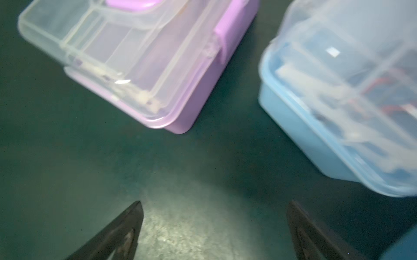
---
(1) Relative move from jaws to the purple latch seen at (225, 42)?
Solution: Right by 0.017 m, up by 0.095 m, forward by 0.127 m.
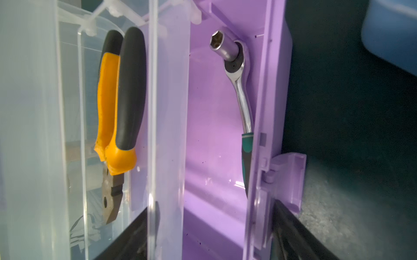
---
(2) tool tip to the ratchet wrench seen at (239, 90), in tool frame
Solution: Right by 0.027 m, up by 0.056 m, forward by 0.077 m.
